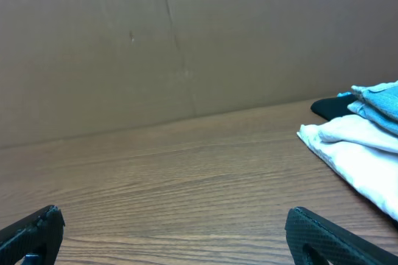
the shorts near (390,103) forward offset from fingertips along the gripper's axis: 255 mm.
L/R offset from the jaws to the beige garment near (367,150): Right: 260 mm.
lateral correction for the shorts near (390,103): Right.
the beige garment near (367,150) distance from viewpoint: 320 mm.
